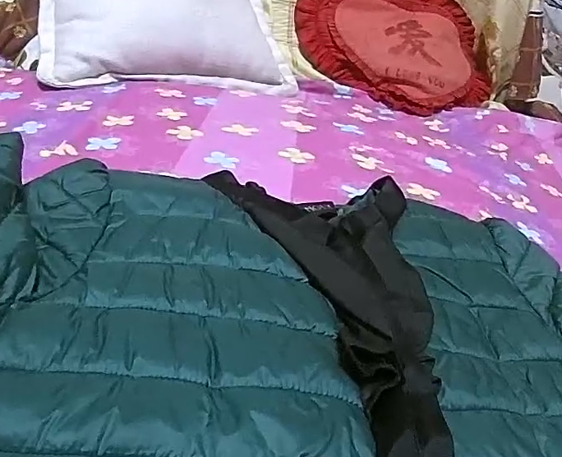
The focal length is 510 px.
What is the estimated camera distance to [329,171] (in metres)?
0.553

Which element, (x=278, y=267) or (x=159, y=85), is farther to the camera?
(x=159, y=85)

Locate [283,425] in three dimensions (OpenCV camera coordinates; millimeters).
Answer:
(3, 88, 218)

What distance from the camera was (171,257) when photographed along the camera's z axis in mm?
317

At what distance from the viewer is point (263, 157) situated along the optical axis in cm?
55.0

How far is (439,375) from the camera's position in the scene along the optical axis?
0.274 m

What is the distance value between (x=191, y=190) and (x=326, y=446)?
23.1cm

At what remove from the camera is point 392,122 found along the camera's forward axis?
78.1 cm

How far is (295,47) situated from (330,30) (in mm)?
86

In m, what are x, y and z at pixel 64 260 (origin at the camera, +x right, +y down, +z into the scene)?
(-0.133, 0.018, 0.292)

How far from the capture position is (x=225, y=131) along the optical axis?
23.73 inches

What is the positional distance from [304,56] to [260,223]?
764 millimetres

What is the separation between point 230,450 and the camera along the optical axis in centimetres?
20.0

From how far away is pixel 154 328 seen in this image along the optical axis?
25.4 cm

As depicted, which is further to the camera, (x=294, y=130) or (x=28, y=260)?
(x=294, y=130)

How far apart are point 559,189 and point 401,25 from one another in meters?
0.494

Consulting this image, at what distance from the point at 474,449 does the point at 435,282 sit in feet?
0.506

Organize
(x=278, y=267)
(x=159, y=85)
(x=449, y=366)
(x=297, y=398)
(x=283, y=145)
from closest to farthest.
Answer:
1. (x=297, y=398)
2. (x=449, y=366)
3. (x=278, y=267)
4. (x=283, y=145)
5. (x=159, y=85)

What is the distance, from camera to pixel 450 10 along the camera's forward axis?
109.1cm

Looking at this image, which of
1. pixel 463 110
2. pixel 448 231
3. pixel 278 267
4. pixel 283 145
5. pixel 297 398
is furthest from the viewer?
pixel 463 110

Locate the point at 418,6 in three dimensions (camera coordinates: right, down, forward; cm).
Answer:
(34.1, -51.2, 106.3)

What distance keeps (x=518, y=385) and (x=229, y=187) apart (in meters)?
0.264

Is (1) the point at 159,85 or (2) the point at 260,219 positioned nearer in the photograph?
(2) the point at 260,219
